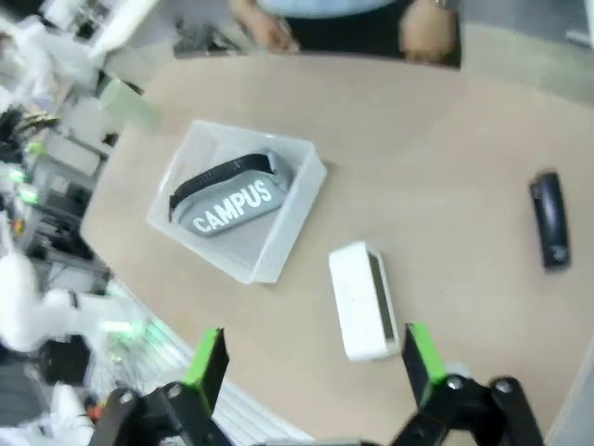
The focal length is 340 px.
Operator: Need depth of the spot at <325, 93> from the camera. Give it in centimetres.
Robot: It's about 57 cm away.
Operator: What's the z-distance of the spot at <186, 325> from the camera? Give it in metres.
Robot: 0.58 m from the camera.
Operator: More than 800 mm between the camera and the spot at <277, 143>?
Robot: nope
